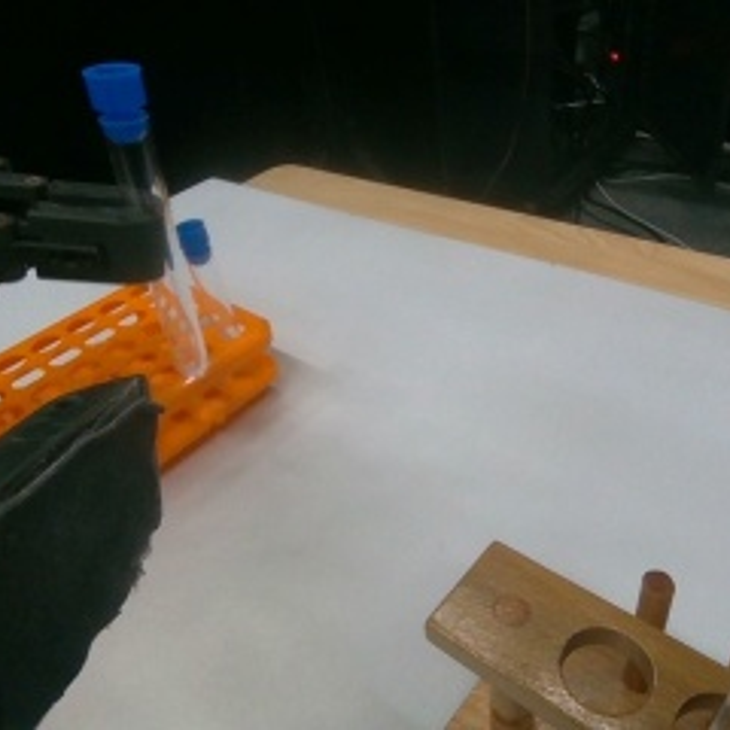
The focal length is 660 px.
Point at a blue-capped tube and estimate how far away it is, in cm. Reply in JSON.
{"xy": [114, 80], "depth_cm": 19.2}
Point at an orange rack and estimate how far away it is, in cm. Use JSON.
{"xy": [104, 345], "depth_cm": 38.0}
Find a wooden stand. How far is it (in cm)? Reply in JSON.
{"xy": [579, 661], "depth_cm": 17.4}
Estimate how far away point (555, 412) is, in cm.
36.2
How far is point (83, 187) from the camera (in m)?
0.22
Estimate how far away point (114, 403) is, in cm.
7.9
